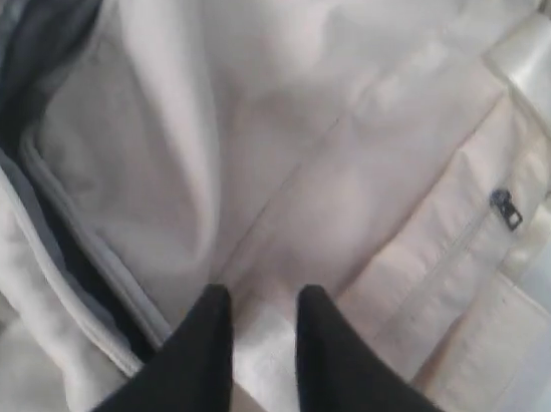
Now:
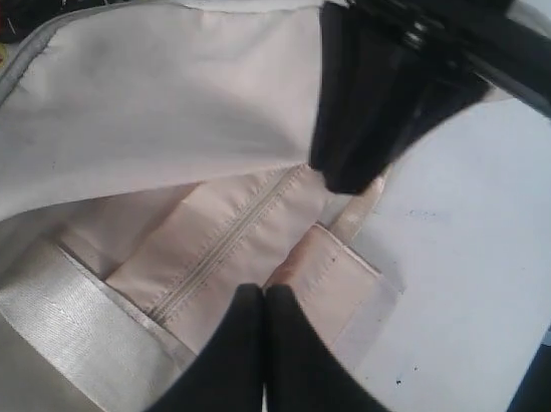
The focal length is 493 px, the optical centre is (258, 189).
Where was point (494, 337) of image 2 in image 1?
out of view
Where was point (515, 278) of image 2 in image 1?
out of view
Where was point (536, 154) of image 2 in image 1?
out of view
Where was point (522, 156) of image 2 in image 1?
out of view
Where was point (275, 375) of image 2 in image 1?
on the gripper
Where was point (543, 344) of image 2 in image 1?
out of view
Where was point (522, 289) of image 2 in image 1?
out of view
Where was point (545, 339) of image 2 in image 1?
out of view
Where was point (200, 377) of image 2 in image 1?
on the gripper
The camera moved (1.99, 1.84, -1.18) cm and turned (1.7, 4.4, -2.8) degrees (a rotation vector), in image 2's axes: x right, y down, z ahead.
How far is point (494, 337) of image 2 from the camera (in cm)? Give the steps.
Same point in image 1: out of view, so can't triangulate
Estimated depth ≈ 37.7 cm
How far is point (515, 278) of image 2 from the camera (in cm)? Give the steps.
Same point in image 1: out of view, so can't triangulate
Estimated depth ≈ 39.5 cm
